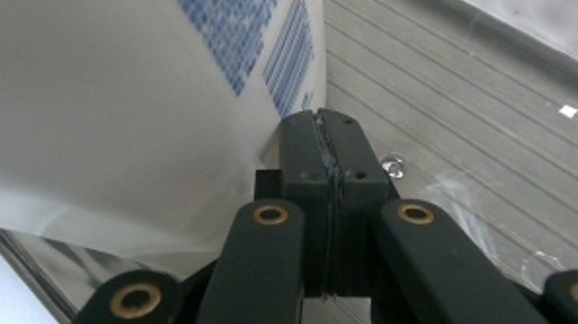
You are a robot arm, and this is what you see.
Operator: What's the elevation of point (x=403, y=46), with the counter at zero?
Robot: 0.0 cm
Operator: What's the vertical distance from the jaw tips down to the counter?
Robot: 3.9 cm
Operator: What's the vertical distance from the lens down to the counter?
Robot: 14.8 cm
